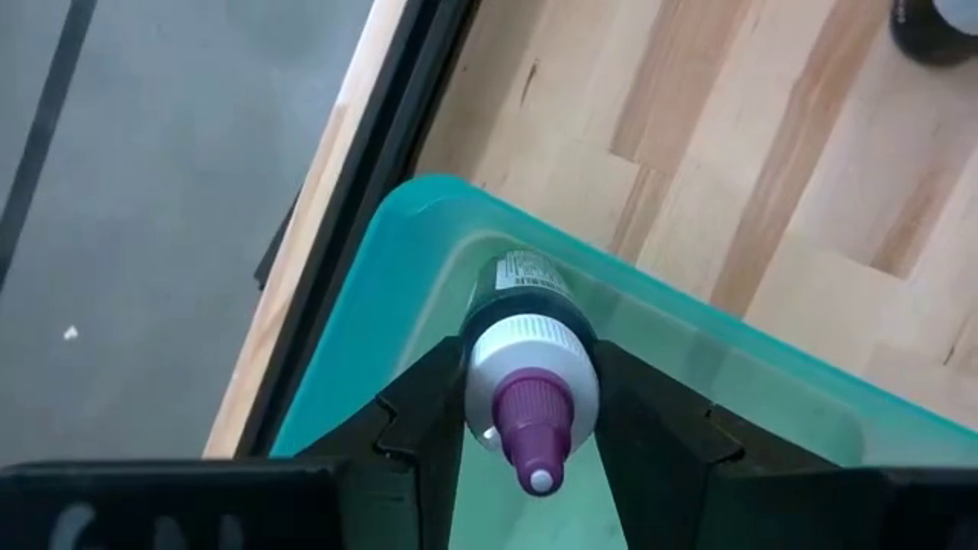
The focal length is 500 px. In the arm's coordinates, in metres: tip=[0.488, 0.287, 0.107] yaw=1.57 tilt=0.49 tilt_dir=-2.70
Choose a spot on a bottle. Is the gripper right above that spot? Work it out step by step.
Bottle: at (527, 333)
Spot straight below the gripper: (538, 365)
Gap right in the image ≈ 0.001 m
Gap up in the image ≈ 0.007 m
Image right, in the arm's axes = (cos(yaw), sin(yaw)) = (cos(1.57), sin(1.57)) = (0.001, 1.000)
Image up, in the arm's axes = (-sin(yaw), cos(yaw)) = (-1.000, 0.001)
Move = gap right × image right + gap up × image up = 0.001 × (0.001, 1.000) + 0.007 × (-1.000, 0.001) = (-0.007, 0.001) m
Goal = tip + move = (0.488, 0.287) + (-0.007, 0.001) = (0.481, 0.288) m
Length of the move = √((-0.007)² + 0.001²) = 0.007 m
Lined up (within 0.02 m)? 0.007 < 0.02, so yes
